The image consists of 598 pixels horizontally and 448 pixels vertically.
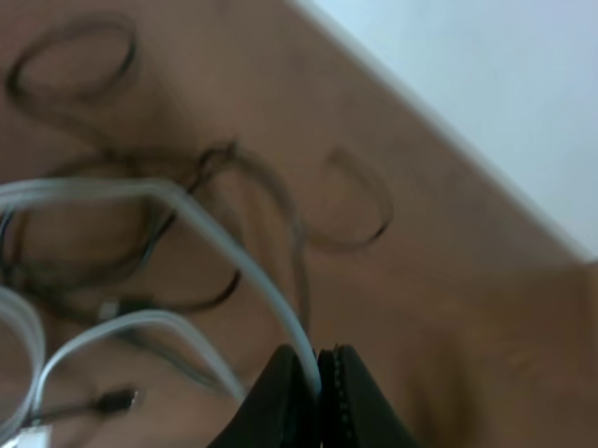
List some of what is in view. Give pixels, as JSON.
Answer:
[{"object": "blurred black cables", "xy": [294, 237]}, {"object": "white cable", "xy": [214, 237]}]

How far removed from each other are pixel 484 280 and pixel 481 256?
3.8 centimetres

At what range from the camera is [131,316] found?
32.0 cm

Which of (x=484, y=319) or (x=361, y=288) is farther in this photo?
(x=484, y=319)

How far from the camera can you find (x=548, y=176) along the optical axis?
71.8 cm

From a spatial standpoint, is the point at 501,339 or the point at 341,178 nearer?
the point at 341,178

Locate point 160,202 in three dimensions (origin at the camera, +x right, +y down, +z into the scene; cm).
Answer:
(-12.0, -1.9, 35.6)

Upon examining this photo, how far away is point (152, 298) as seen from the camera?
33.2 cm

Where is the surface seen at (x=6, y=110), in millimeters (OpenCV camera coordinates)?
(-217, -85, 308)

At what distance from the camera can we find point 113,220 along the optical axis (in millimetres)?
331

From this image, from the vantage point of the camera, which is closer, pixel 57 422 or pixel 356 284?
pixel 57 422

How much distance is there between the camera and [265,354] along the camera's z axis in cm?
37.6

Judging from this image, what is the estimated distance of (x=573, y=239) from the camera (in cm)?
85.3

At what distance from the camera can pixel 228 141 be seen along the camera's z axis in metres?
0.412

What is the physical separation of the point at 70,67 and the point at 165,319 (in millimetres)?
223

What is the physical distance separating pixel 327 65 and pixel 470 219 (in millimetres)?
327

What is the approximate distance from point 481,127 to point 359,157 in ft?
0.912

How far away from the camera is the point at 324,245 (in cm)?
44.7
